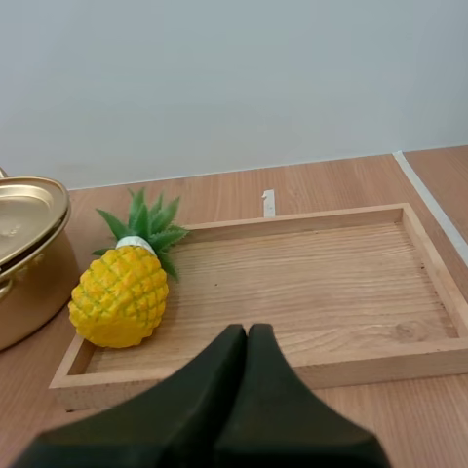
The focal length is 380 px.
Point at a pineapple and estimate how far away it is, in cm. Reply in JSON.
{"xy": [118, 297], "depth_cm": 22.5}
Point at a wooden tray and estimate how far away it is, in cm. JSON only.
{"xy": [359, 296], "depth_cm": 27.7}
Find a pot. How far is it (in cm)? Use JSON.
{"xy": [27, 268], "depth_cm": 26.0}
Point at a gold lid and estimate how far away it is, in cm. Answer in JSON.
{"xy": [19, 209], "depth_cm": 30.5}
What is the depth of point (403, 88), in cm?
43.0
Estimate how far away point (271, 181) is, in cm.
44.9
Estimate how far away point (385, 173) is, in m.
0.440
